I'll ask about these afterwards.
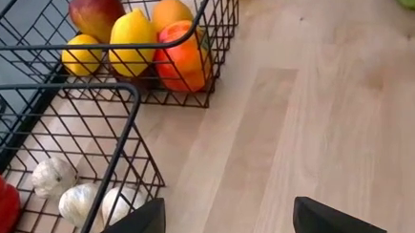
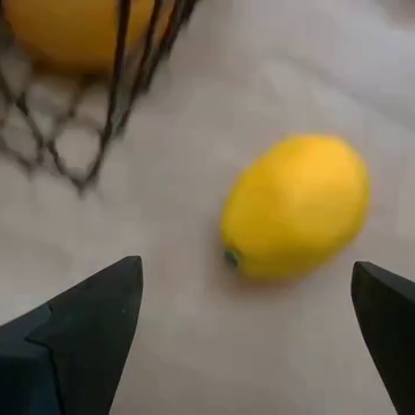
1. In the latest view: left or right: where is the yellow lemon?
Right.
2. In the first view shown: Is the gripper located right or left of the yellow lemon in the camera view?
Right.
